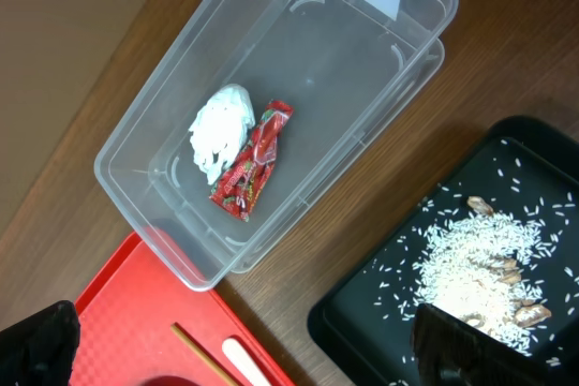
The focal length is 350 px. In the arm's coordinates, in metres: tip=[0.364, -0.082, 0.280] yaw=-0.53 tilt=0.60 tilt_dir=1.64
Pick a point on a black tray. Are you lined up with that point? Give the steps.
Black tray: pixel (362, 339)
Where the gripper would land, going straight down: (345, 240)
Gap right in the image ~ 0.016 m
Gap up in the image ~ -0.101 m
Image right, in the arm's axes = (cos(yaw), sin(yaw)) = (cos(-0.53), sin(-0.53)) = (0.863, -0.506)
Image up, in the arm's axes = (-sin(yaw), cos(yaw)) = (0.506, 0.863)
Move = gap right * image right + gap up * image up = 0.016 * (0.863, -0.506) + (-0.101) * (0.506, 0.863) = (-0.037, -0.095) m
Target = tip + move = (0.364, -0.082) + (-0.037, -0.095) = (0.327, -0.177) m
Distance to move = sqrt((-0.037)**2 + (-0.095)**2) = 0.102 m
Lined up (within 0.02 m)? 0.102 >= 0.02, so no
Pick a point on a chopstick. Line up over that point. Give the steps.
Chopstick: pixel (212, 365)
Where the gripper would land, going straight down: (345, 240)
Gap right in the image ~ -0.153 m
Gap up in the image ~ -0.152 m
Image right, in the arm's axes = (cos(yaw), sin(yaw)) = (cos(-0.53), sin(-0.53)) = (0.863, -0.506)
Image up, in the arm's axes = (-sin(yaw), cos(yaw)) = (0.506, 0.863)
Move = gap right * image right + gap up * image up = -0.153 * (0.863, -0.506) + (-0.152) * (0.506, 0.863) = (-0.209, -0.054) m
Target = tip + move = (0.364, -0.082) + (-0.209, -0.054) = (0.155, -0.136) m
Distance to move = sqrt((-0.209)**2 + (-0.054)**2) = 0.216 m
Lined up already (within 0.02 m)? 0.216 >= 0.02, so no
